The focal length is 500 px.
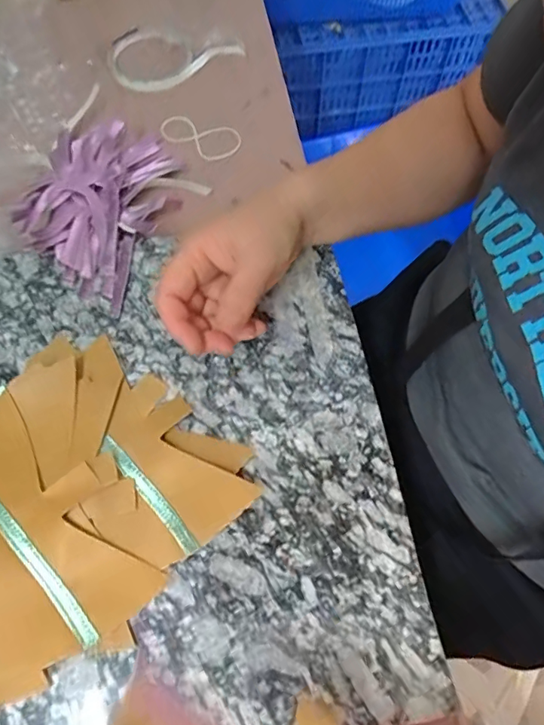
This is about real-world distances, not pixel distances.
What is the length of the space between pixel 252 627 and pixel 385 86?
3.861 ft

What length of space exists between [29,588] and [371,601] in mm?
199

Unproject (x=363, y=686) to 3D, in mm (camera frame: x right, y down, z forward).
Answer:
(51, 179, 276)

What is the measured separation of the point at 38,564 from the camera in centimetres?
29.3

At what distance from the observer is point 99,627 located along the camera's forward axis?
10.98 inches

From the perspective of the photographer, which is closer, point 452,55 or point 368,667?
point 368,667

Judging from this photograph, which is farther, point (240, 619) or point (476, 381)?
point (476, 381)

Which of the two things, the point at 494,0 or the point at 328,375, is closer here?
the point at 328,375

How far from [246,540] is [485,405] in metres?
0.184

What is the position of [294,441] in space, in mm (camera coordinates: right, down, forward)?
(15, 53, 335)

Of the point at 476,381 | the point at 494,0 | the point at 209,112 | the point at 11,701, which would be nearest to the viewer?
the point at 11,701

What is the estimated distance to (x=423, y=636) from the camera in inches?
11.28

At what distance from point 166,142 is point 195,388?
259 mm

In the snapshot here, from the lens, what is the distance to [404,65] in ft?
3.604

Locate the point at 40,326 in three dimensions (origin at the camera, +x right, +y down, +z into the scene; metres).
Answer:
(-0.172, -0.027, 0.370)

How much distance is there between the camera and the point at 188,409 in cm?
34.2

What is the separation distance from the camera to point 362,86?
1118 mm

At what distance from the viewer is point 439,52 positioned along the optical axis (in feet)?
3.578

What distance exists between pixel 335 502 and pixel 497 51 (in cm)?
32.8

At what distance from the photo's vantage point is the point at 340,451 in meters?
0.333

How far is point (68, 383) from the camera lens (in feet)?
1.114

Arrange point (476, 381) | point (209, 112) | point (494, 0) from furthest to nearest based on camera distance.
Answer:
point (494, 0)
point (209, 112)
point (476, 381)

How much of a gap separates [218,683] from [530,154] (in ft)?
1.122
